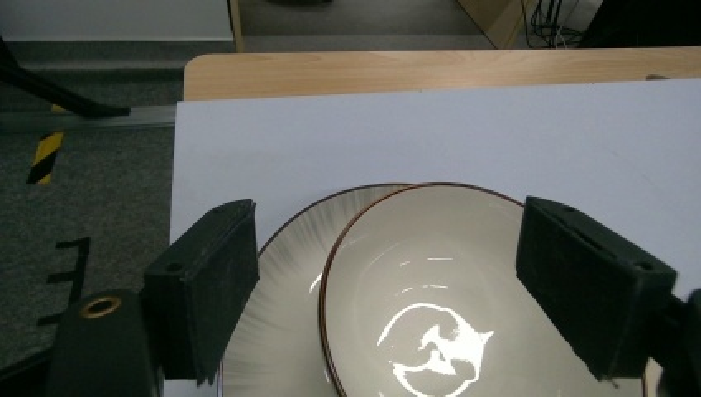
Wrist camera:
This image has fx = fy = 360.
Estimate how far from the lens the bowl at column 447, row 290 is. Measure in m. Answer: ~0.187 meters.
0.1 meters: is the plate at column 290, row 273 farther than that from the camera? (Y/N) Answer: Y.
What's the as-the-crow-flies distance from the plate at column 290, row 273 to point column 167, row 85? Measure in m. Answer: ~1.259 meters.
For this image, determine the depth of point column 463, row 22. Measure in m. Answer: ~1.702 meters.
camera to point column 414, row 108 distance pls
Measure in m. Answer: ~0.305 meters.
I want the one farther from the camera, point column 510, row 225 or point column 306, row 199. Answer: Point column 306, row 199.
What is the depth value of point column 574, row 181? Measure in m. Answer: ~0.281 meters.
Which is nearer to us in this shot, point column 296, row 90 or point column 167, row 85? Answer: Point column 296, row 90.
